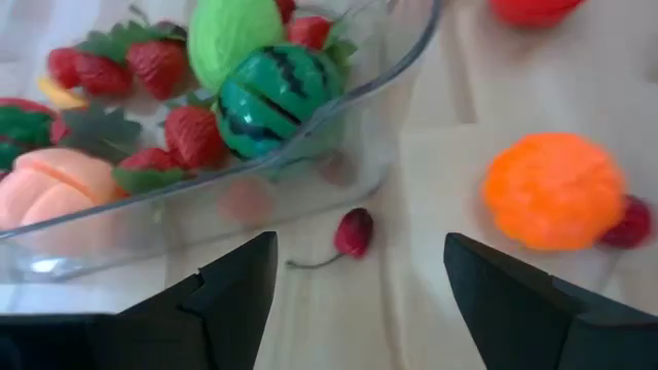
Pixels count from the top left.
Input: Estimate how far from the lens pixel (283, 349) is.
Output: Somewhere near 6.3 in.
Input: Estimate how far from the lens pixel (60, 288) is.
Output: Somewhere near 7.4 in.
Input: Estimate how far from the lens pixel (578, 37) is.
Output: Somewhere near 7.5 in.
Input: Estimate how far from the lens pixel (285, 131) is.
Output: Somewhere near 5.3 in.
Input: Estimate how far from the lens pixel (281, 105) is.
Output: Somewhere near 5.3 in.
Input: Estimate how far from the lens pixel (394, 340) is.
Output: Somewhere near 6.1 in.
